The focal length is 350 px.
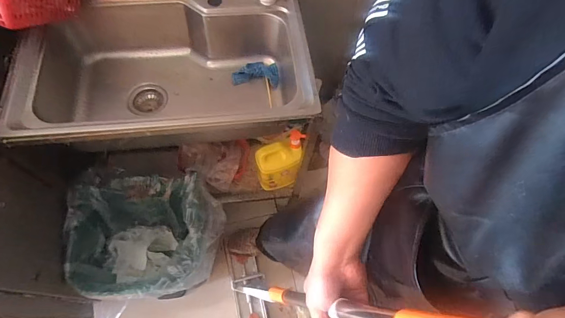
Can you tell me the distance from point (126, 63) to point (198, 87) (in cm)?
24.0

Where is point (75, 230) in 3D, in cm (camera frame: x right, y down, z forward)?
(-57.1, 19.7, 95.3)

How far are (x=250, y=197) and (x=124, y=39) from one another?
0.644m

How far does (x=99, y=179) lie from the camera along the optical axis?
1.025 metres

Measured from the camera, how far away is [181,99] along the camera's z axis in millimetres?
1011

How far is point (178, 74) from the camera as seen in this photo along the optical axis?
1.021 metres

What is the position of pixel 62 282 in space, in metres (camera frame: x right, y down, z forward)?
(-0.569, 0.318, 0.895)

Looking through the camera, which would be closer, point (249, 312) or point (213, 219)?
point (213, 219)

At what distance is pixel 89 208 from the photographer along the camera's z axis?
39.56 inches

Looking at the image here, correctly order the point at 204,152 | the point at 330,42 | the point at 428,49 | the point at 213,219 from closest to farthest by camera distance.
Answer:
the point at 428,49 → the point at 213,219 → the point at 204,152 → the point at 330,42

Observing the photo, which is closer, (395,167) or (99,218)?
(395,167)

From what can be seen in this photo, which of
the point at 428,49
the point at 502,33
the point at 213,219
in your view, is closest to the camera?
the point at 502,33

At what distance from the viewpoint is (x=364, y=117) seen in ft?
1.258

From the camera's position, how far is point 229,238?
1.368m

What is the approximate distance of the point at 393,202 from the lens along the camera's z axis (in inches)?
17.59

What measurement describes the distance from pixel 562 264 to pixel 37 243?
1002 mm

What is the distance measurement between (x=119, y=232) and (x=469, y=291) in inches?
40.04

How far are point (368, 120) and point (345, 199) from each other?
10.6 cm

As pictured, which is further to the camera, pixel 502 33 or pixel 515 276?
pixel 515 276

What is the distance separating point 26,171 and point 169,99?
15.50 inches

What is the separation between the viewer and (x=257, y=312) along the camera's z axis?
1250mm

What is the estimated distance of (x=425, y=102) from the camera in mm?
294

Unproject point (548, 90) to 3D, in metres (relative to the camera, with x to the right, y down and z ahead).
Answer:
(0.139, -0.036, 0.181)
